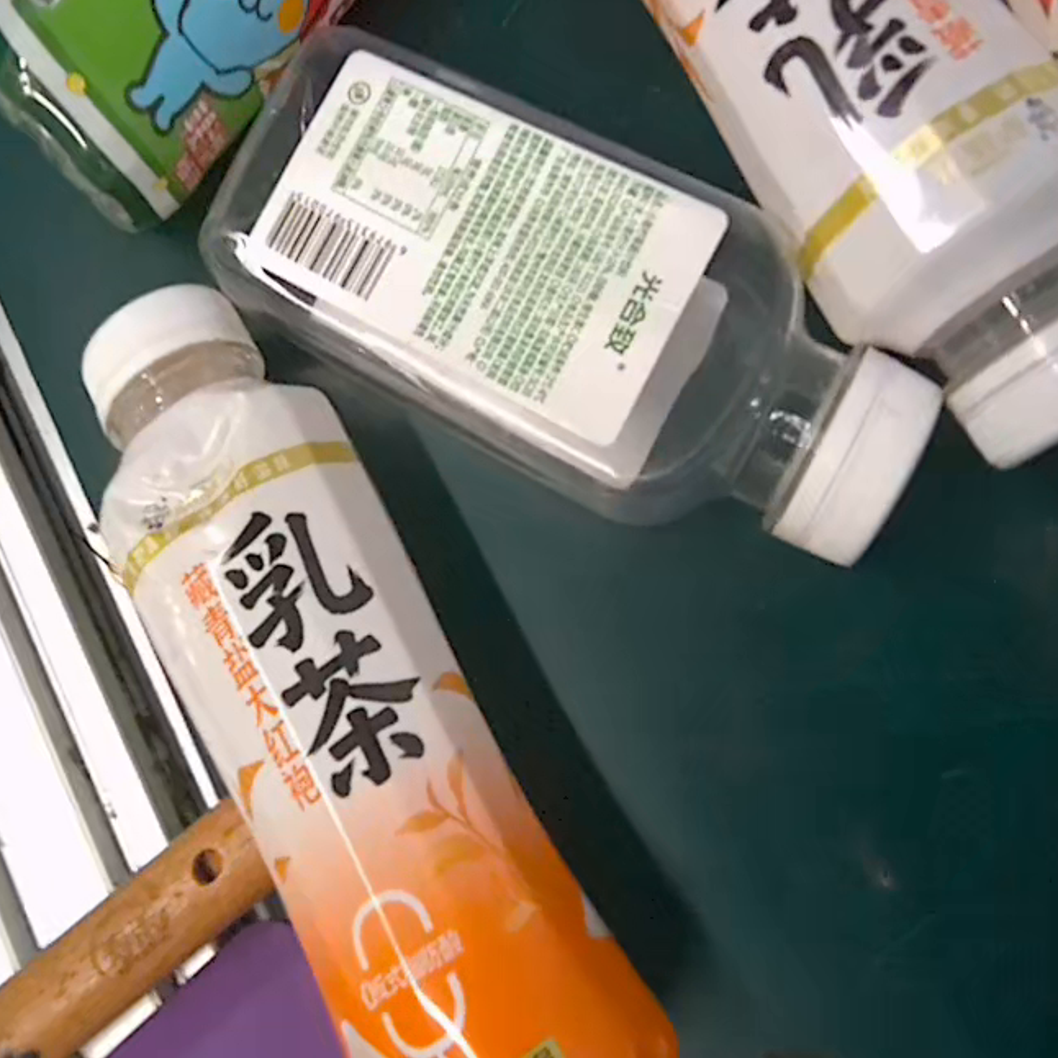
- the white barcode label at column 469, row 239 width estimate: 5.7 cm
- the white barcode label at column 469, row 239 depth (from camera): 24.1 cm
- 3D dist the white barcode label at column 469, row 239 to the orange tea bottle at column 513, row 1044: 15.0 cm
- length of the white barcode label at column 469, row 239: 9.4 cm
